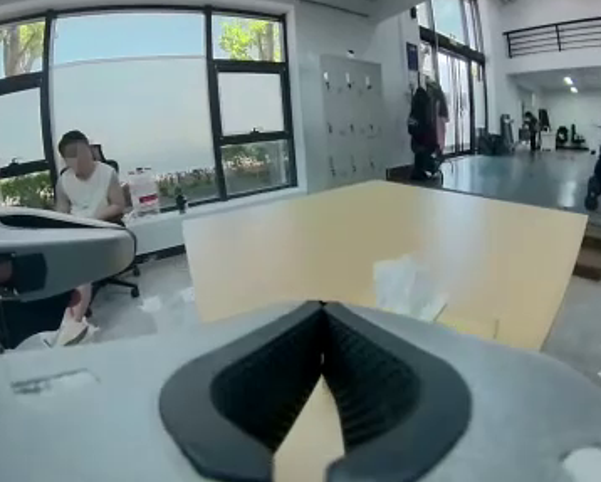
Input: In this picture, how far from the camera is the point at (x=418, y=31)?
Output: 274.9cm
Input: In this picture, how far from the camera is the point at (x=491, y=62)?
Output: 336.3cm
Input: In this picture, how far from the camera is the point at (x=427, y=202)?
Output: 87.2cm
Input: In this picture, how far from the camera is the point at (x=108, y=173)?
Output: 145.8cm
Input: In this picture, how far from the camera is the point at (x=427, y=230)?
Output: 65.0cm
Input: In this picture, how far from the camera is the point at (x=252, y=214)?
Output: 92.8cm
